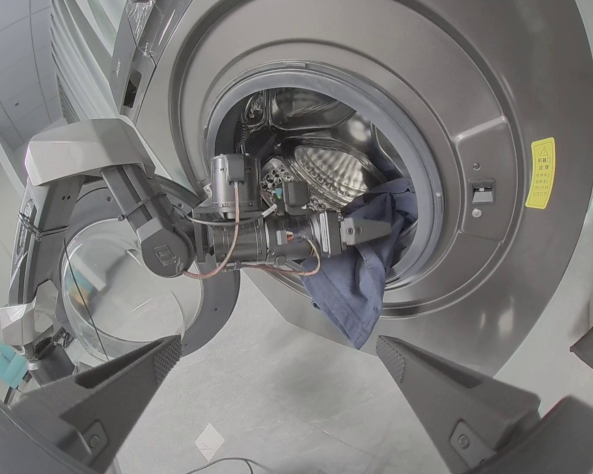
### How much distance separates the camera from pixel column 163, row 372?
Its depth is about 7.7 cm.

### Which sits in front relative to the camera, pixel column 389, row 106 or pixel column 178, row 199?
Pixel column 389, row 106, by the look of it.

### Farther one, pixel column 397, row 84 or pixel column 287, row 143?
pixel column 287, row 143

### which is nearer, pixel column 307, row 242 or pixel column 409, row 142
Pixel column 409, row 142 is in front.

